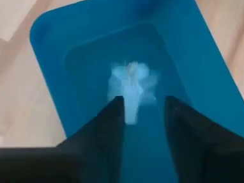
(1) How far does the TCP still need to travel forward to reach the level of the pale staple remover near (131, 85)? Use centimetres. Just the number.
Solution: 9.3
